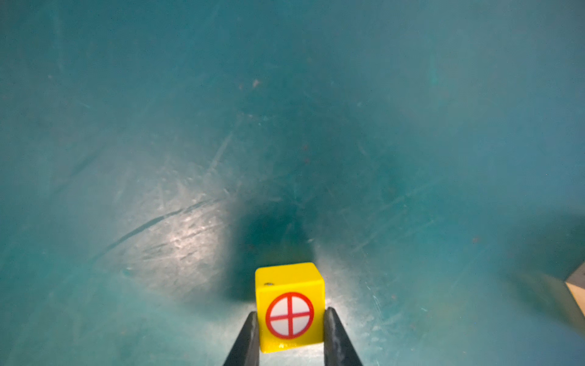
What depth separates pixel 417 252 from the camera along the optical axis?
112 millimetres

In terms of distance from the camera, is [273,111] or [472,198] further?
[472,198]

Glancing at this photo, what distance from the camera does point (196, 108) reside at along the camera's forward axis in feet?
0.28

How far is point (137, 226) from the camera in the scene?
8.9 cm

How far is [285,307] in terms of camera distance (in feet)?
0.27

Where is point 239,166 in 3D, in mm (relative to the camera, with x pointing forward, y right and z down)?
(91, -22, -13)

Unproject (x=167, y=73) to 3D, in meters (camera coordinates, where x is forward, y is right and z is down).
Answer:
(0.080, -0.048, -0.046)

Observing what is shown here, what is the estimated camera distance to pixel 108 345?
9.8cm

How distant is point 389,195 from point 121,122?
0.400 feet

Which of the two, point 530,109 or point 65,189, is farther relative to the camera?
point 530,109

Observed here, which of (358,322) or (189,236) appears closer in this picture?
(189,236)

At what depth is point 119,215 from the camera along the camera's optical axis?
8.8cm

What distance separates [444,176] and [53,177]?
176 millimetres

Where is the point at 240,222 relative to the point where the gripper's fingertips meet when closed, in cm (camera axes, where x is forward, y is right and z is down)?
(0.1, -2.2, -4.1)

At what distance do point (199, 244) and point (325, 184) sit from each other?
0.211ft

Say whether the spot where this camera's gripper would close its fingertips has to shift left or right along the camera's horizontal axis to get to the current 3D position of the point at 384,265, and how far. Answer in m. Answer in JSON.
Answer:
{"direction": "right", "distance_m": 0.053}

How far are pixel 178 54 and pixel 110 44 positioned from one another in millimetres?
23

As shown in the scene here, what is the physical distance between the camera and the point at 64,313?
9.2 cm

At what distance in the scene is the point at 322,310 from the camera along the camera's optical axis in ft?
0.28

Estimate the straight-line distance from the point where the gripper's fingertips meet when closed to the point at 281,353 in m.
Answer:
0.03

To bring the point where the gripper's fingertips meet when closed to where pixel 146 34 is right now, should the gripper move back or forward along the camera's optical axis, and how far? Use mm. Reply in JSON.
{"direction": "back", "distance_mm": 17}

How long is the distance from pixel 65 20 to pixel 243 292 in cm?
12.0

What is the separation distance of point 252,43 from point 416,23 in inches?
2.83

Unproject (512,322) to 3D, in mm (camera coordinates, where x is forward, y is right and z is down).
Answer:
(132, 145, 73)

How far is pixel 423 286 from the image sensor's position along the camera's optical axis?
4.59 inches
